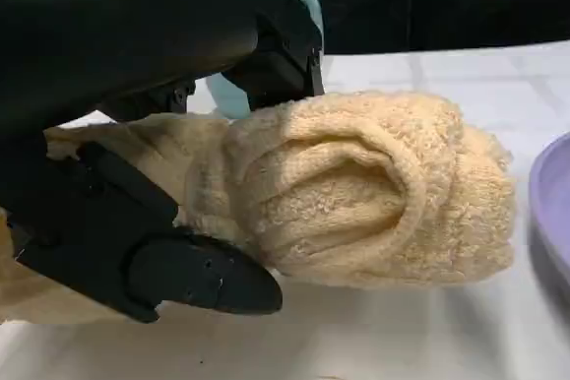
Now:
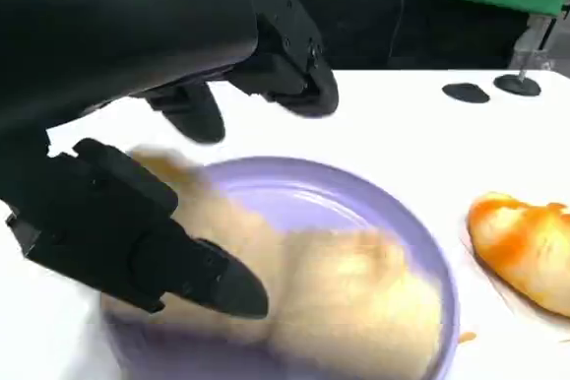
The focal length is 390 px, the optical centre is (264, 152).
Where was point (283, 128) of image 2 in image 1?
out of view
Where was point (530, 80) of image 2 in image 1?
out of view
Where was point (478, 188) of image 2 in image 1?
out of view
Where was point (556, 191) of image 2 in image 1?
out of view
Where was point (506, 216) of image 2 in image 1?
out of view
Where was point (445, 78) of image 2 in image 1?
out of view
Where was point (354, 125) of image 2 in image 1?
out of view
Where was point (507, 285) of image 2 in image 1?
out of view
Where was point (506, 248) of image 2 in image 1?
out of view
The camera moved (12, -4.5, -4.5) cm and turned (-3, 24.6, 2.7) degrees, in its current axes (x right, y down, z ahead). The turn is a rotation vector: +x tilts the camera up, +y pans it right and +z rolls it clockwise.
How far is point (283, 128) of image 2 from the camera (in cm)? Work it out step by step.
In image 1: out of view, so can't triangulate
Estimated depth ≈ 40.3 cm
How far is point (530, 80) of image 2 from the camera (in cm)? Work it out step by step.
In image 1: out of view, so can't triangulate
Estimated depth ≈ 53.2 cm
